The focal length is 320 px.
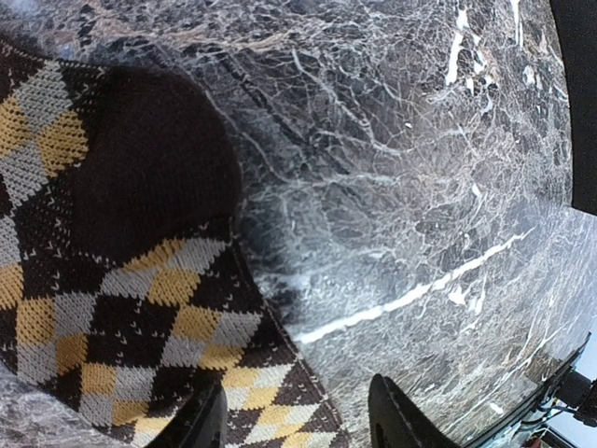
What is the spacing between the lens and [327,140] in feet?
0.316

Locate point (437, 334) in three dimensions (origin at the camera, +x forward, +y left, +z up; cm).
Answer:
(15.2, -7.8, -5.8)

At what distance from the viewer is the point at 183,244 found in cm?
7.9

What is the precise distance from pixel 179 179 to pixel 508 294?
0.214 meters

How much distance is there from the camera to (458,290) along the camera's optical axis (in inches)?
5.83

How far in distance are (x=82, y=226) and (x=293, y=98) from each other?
6.7 centimetres

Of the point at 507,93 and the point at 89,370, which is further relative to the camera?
the point at 507,93

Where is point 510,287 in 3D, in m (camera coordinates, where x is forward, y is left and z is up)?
(0.177, -0.147, -0.041)

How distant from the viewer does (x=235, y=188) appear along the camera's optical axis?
6.8cm

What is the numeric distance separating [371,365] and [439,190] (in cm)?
8.4

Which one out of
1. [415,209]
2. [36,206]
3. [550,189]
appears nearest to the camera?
[36,206]

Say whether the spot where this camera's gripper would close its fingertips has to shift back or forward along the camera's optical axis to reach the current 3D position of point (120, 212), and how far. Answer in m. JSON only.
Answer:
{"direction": "back", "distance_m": 0.028}

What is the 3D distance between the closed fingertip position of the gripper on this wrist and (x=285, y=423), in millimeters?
40

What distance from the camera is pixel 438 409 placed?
18.7 centimetres

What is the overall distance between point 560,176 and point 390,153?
0.176 meters

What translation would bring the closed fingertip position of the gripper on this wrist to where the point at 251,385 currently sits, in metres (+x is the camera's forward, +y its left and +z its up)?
(0.014, 0.017, -0.005)

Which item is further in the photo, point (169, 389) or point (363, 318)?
point (363, 318)

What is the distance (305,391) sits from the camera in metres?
0.117

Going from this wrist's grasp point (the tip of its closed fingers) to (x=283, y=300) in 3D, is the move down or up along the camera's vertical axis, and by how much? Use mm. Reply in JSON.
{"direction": "up", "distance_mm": 29}

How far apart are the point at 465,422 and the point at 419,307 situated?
0.200 metres

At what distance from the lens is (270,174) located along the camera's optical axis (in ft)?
0.302

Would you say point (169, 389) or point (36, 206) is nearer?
point (36, 206)

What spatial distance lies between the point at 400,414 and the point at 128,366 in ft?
0.259

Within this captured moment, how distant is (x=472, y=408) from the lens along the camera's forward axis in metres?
0.222

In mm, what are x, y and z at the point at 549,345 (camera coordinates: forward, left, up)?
(288, -323, -150)

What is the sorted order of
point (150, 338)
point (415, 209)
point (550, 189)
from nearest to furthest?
point (150, 338) → point (415, 209) → point (550, 189)

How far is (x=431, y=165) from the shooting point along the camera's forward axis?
0.382ft
